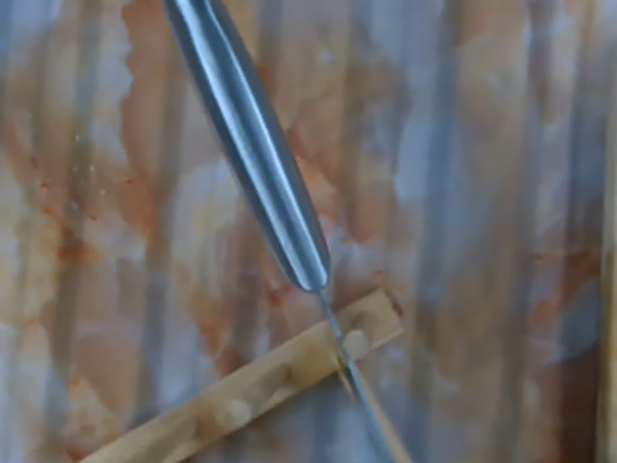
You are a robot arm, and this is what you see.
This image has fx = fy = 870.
[request] What's the depth to the surface at <185, 118>?
[reply] Looks like 0.396 metres.
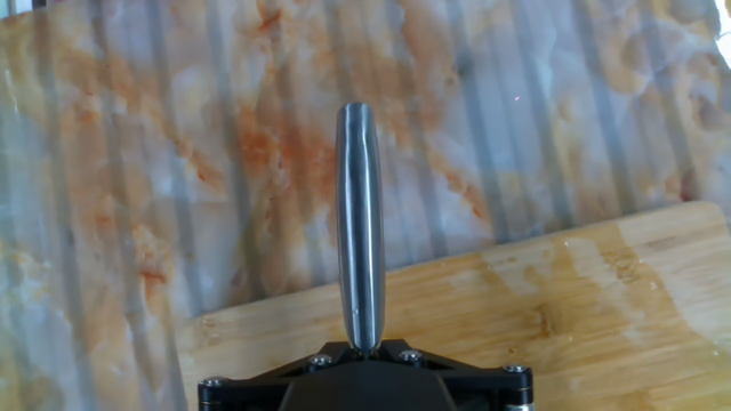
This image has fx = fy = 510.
[request] What's the depth to the surface at <194, 230>?
[reply] Looks like 0.340 metres.
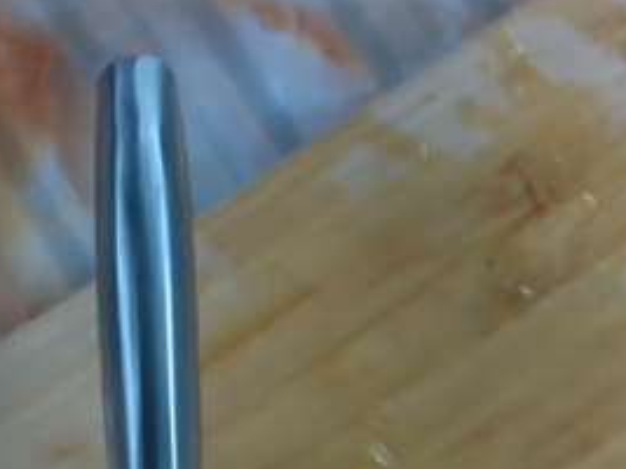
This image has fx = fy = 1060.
[request] What's the depth to the surface at <57, 184>?
[reply] Looks like 0.338 metres.
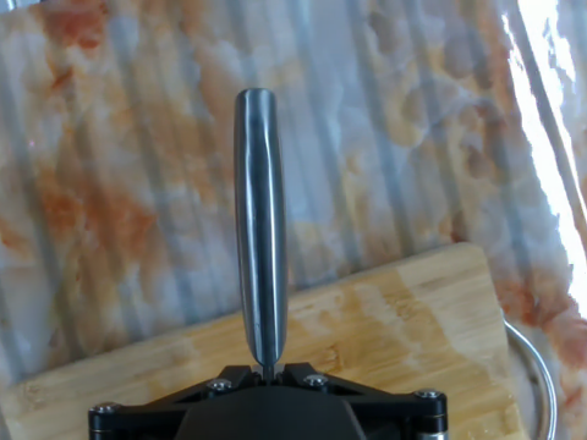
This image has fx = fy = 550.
[request] What's the depth to the surface at <144, 401>?
[reply] Looks like 0.361 metres.
